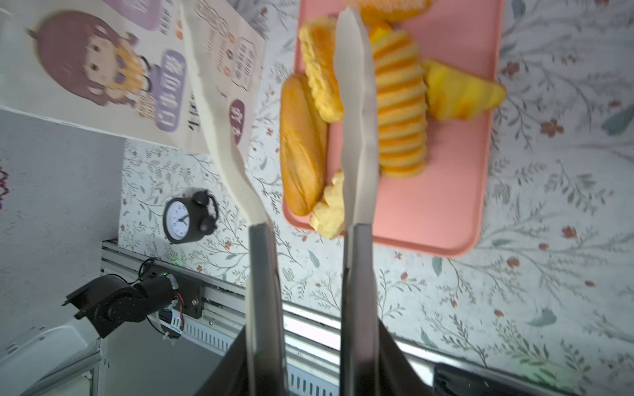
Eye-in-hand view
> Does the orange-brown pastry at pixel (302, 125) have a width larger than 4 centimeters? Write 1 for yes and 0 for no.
1
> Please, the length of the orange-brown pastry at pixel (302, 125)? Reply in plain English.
I make the orange-brown pastry at pixel (302, 125) about 19.1 centimeters.
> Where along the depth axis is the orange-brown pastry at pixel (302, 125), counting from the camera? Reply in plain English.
The depth is 30.4 centimeters.
